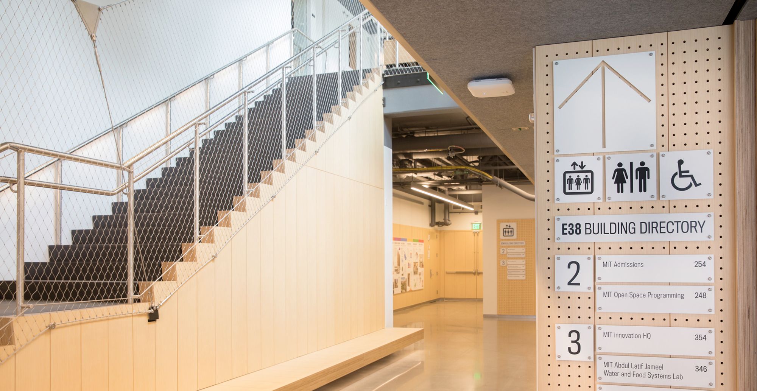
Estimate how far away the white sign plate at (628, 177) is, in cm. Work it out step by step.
Opposite edges: (605, 177), (656, 177)
Physical span ≈ 24.9 cm
Span in pixels = 656 - 605 = 51 px
Focal length ≈ 550 px
Distance = focal length · physical span / span in pixels = 550 · 24.9 / 51 = 268.5 cm
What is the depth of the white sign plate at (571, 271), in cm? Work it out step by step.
Opposite edges: (554, 273), (593, 273)
Physical span ≈ 19.1 cm
Span in pixels = 593 - 554 = 39 px
Distance = focal length · physical span / span in pixels = 550 · 19.1 / 39 = 269.4 cm
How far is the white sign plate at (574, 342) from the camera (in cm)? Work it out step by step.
Opposite edges: (555, 342), (593, 342)
Physical span ≈ 18.8 cm
Span in pixels = 593 - 555 = 38 px
Distance = focal length · physical span / span in pixels = 550 · 18.8 / 38 = 272.1 cm
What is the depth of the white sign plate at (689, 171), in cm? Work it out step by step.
Opposite edges: (659, 174), (713, 174)
Physical span ≈ 25.4 cm
Span in pixels = 713 - 659 = 54 px
Distance = focal length · physical span / span in pixels = 550 · 25.4 / 54 = 258.7 cm
